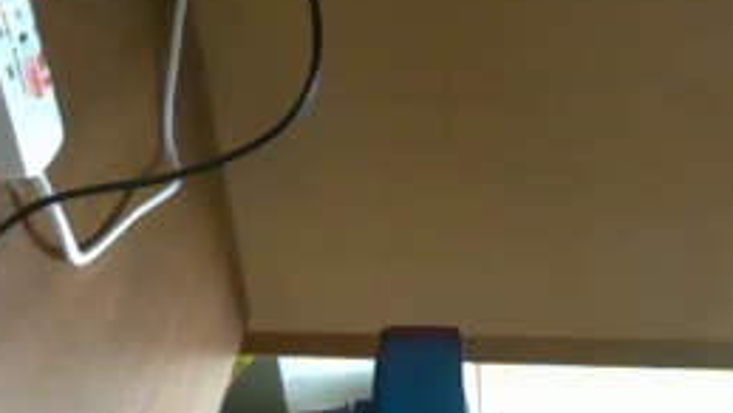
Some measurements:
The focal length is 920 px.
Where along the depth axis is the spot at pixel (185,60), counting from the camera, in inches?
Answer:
roughly 34.0in
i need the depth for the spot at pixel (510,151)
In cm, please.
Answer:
roughly 91.2cm
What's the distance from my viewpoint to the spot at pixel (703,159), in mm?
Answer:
roughly 882mm
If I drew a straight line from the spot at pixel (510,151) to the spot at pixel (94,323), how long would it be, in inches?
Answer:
roughly 17.5in
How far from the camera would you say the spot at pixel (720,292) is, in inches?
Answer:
roughly 37.7in
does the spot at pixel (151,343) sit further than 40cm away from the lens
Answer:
yes
